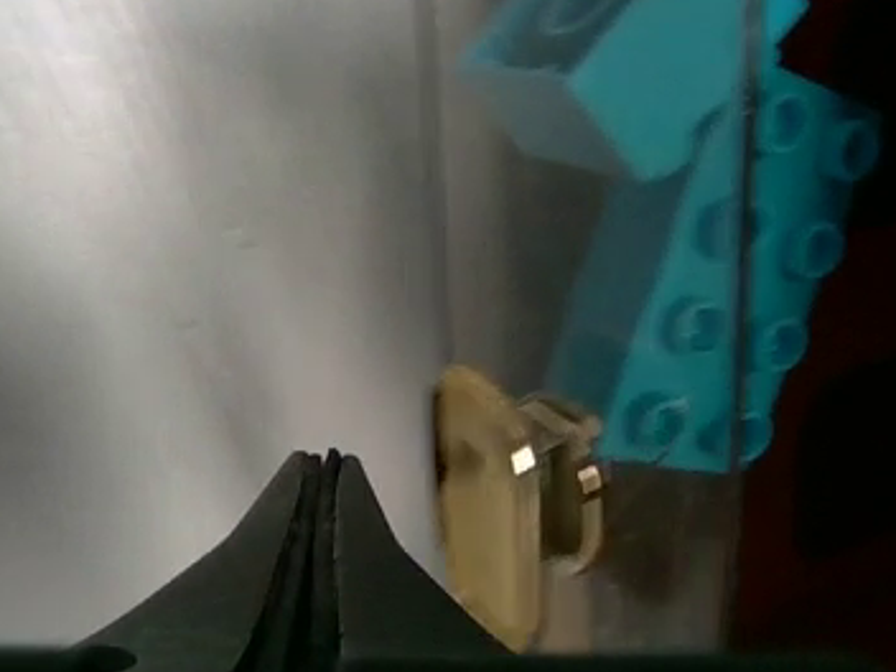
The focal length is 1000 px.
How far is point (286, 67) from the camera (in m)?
0.226
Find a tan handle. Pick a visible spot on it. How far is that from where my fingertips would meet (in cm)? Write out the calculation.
Where the fingertips would meet: at (322, 475), depth ≈ 14.9 cm
Tan handle: at (497, 507), depth ≈ 12.9 cm
Forward = object depth - fingertip depth = 12.9 - 14.9 = -2.0 cm
Right of the fingertips ≈ 2.3 cm
Down from the fingertips ≈ 0.2 cm
Straight-line distance = sqrt(forward^2 + right^2 + down^2) = sqrt((-2.0)^2 + 2.3^2 + 0.2^2) = 3.1 cm
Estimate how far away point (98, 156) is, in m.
0.215
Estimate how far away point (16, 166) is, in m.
0.209
